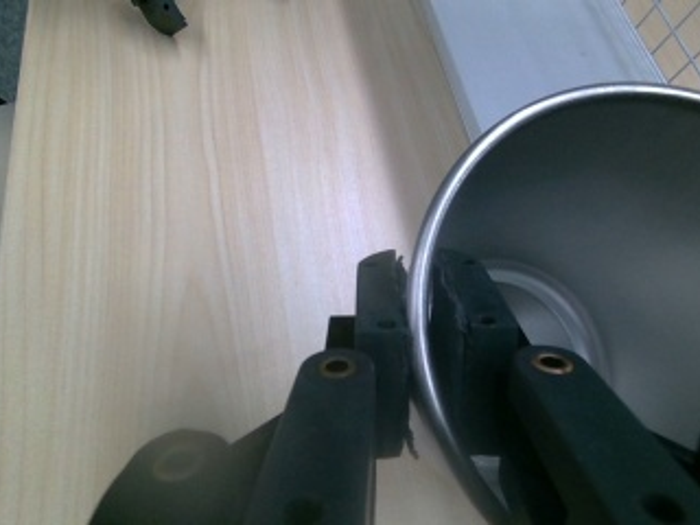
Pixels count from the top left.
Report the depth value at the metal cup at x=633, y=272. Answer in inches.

6.2 inches.

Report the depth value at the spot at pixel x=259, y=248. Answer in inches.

8.4 inches.

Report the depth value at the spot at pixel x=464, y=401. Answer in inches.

3.1 inches.

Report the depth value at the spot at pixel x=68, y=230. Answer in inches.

7.9 inches.

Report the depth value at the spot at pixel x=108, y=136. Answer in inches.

8.8 inches.

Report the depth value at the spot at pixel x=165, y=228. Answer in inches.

8.2 inches.

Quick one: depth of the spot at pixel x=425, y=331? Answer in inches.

3.3 inches.

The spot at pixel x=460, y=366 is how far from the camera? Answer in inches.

3.1 inches.

